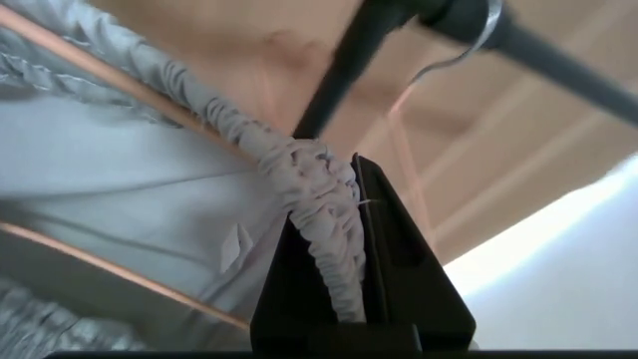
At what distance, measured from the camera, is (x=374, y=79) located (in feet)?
1.77

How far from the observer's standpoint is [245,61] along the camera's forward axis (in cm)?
43.3

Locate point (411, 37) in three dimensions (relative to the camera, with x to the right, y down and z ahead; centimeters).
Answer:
(14.1, -21.3, 48.2)

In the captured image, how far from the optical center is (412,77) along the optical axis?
1.832ft

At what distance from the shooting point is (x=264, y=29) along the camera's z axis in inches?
15.88

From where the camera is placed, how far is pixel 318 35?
1.396 ft

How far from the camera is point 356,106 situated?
581 mm

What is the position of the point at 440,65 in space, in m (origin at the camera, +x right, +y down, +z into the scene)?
(0.202, -0.188, 0.529)

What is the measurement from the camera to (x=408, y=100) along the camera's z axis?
0.61 metres

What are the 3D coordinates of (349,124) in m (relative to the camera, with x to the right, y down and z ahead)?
(0.061, -0.106, 0.616)

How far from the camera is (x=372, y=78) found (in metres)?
0.54

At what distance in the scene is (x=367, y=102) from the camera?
58.2 cm
